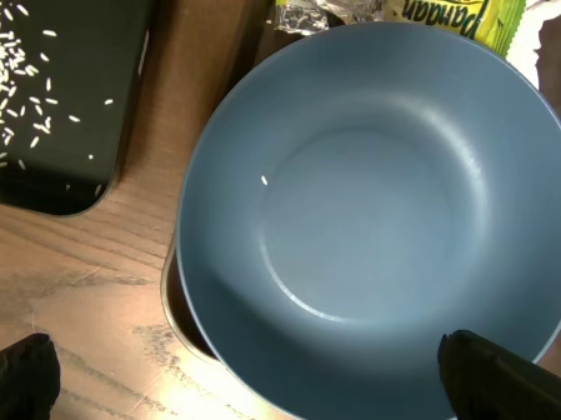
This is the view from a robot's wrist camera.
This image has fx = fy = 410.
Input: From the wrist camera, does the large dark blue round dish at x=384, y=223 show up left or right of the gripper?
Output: Right.
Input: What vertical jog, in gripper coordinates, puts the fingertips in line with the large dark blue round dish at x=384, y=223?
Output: Down: 41 mm.
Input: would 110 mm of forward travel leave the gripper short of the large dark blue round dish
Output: Yes.
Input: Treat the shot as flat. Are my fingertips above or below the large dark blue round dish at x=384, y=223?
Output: Below.
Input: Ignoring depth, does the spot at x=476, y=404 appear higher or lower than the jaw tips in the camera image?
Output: Lower.
